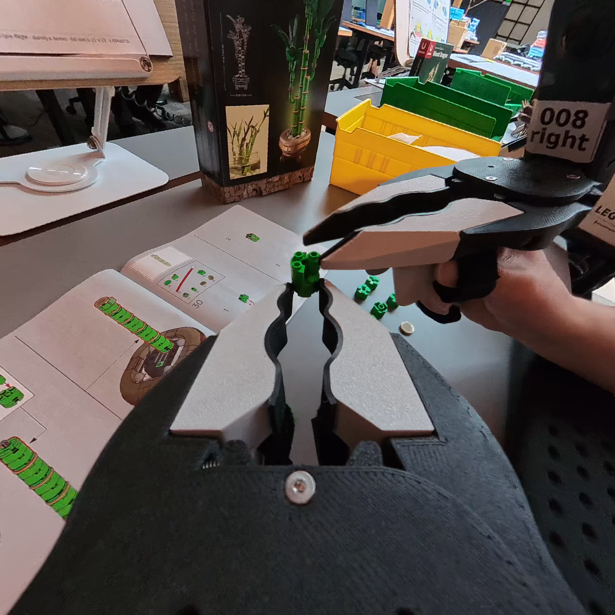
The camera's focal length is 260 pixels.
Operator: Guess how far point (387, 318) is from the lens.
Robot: 300 mm
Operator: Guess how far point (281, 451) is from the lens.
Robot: 194 mm
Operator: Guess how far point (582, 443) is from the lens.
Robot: 220 mm
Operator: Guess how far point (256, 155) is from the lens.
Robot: 366 mm
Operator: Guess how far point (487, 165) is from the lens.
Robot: 168 mm
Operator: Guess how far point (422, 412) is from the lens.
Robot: 68 mm
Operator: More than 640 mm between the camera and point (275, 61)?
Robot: no
